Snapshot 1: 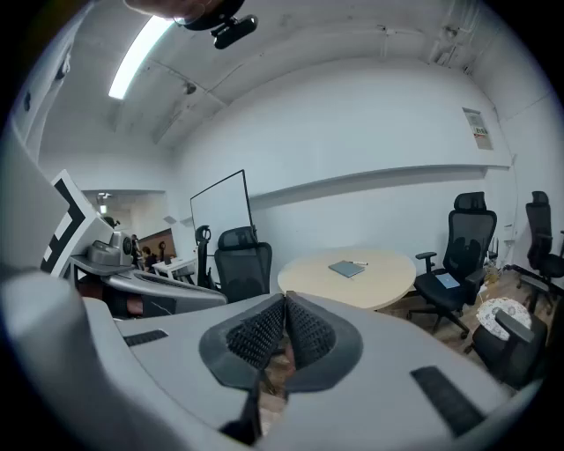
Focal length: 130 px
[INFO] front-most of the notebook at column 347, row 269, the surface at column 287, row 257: the notebook at column 347, row 269
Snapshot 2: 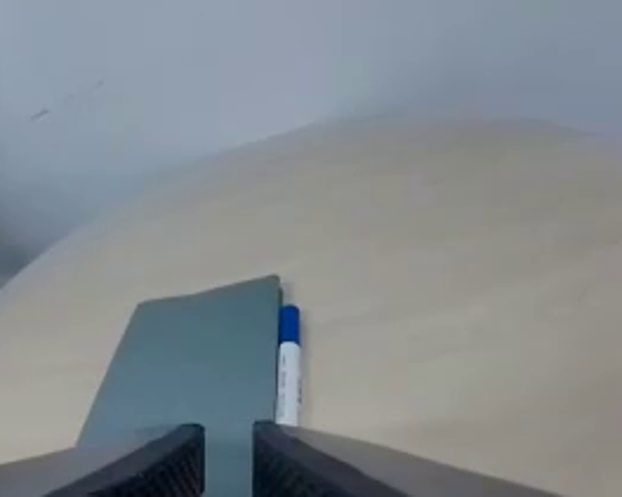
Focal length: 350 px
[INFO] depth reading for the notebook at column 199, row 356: 0.26 meters
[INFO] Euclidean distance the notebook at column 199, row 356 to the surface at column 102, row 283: 0.24 meters
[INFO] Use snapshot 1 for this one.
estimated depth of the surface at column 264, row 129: 1.45 meters
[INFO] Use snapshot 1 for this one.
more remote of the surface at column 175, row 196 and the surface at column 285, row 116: the surface at column 175, row 196
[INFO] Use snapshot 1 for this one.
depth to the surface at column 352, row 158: 1.15 meters
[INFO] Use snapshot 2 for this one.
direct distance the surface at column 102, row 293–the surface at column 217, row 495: 0.31 meters
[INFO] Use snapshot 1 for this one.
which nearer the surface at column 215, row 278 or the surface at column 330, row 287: the surface at column 330, row 287
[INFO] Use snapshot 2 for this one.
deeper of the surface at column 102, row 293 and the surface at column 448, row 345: the surface at column 102, row 293
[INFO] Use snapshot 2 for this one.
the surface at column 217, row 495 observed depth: 0.17 meters
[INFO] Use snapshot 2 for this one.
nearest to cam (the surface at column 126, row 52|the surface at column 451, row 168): the surface at column 451, row 168
